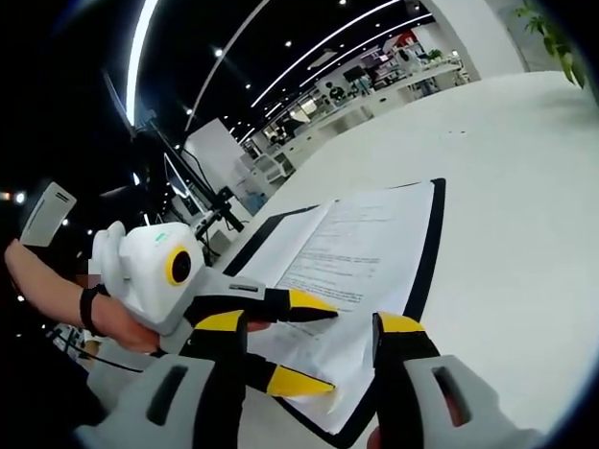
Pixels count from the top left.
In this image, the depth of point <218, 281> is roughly 17.5 centimetres.
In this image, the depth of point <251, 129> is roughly 516.7 centimetres.
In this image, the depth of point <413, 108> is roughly 60.0 centimetres.
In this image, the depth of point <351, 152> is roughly 61.5 centimetres.
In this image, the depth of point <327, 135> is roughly 261.1 centimetres.
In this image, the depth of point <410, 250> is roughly 17.9 centimetres.
